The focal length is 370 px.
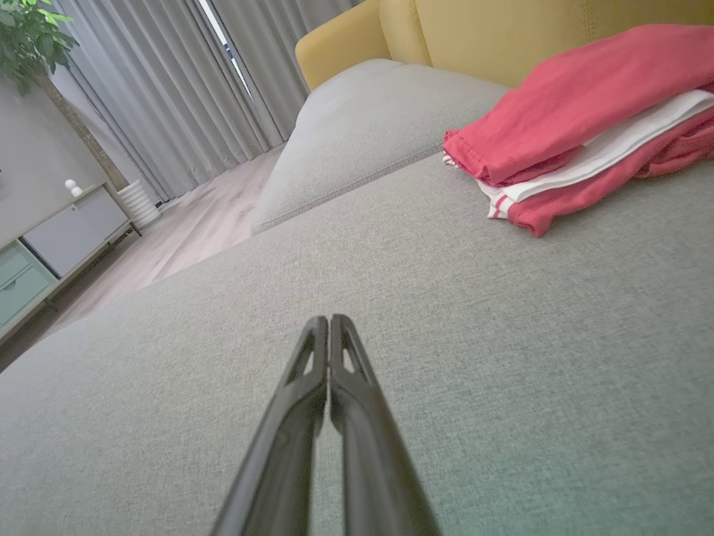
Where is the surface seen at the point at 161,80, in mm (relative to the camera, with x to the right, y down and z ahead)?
(-1796, -1724, 3328)

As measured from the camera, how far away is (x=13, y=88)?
8.442 feet

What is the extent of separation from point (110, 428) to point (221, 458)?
12.1 centimetres

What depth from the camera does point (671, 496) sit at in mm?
120

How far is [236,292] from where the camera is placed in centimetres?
33.3

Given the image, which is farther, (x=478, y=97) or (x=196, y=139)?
(x=196, y=139)

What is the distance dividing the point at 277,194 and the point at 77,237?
2339mm

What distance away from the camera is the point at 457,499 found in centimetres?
14.1

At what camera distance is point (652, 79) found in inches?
9.73

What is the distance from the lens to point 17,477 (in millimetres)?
247

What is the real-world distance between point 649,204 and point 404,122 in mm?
520

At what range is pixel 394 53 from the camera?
7.232 ft

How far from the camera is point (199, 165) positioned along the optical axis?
3.71 meters

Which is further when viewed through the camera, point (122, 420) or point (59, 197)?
point (59, 197)

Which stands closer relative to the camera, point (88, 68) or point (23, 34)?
point (23, 34)

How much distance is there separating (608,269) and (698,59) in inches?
6.60

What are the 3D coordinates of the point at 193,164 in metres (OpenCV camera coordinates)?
(-1.682, -1.065, 3.706)
